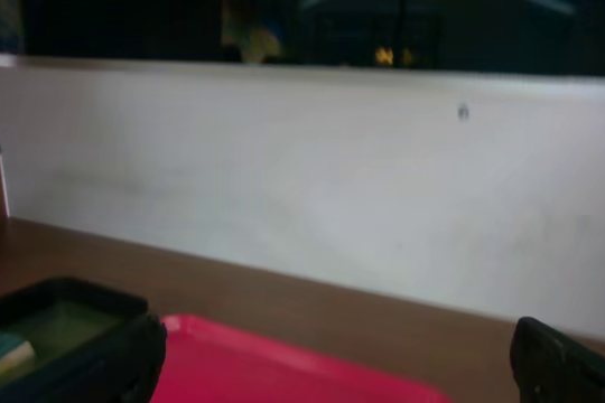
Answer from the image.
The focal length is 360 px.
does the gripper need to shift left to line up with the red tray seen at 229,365 Yes.
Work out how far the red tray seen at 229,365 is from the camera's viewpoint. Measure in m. 0.451m.
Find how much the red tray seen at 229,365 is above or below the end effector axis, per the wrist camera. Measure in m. 0.304m down.
